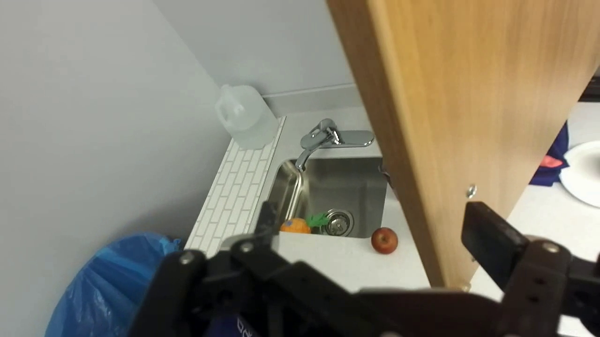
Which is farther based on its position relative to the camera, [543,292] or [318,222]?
[318,222]

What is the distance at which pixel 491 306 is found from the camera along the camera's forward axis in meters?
0.088

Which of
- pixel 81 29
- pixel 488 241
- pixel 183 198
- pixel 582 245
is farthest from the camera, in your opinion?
pixel 183 198

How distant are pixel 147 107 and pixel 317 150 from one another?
612mm

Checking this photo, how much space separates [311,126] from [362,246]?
20.51 inches

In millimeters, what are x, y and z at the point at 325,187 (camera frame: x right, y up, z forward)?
(80, -62, 1198)

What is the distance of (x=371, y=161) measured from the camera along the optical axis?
42.14 inches

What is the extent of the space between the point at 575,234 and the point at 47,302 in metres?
1.522

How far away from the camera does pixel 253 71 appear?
121.8 cm

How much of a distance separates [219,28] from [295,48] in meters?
0.252

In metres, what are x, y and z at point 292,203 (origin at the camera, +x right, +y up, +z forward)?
(-0.032, -0.117, 1.190)

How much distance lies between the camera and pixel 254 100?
1.214 metres

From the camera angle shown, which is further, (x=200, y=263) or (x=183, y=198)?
(x=183, y=198)

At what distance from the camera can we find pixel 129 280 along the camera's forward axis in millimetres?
1340

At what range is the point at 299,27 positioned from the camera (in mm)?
1001

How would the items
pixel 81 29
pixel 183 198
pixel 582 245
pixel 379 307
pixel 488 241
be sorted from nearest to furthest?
pixel 379 307 < pixel 488 241 < pixel 582 245 < pixel 81 29 < pixel 183 198

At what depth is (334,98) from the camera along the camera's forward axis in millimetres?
1188

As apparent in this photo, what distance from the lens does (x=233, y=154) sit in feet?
4.220

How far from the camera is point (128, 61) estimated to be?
1109 millimetres

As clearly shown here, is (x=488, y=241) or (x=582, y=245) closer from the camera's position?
(x=488, y=241)

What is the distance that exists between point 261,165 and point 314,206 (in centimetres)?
23.3

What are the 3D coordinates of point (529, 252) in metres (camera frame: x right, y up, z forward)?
(0.073, -0.027, 0.111)

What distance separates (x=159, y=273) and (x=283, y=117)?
1226 mm
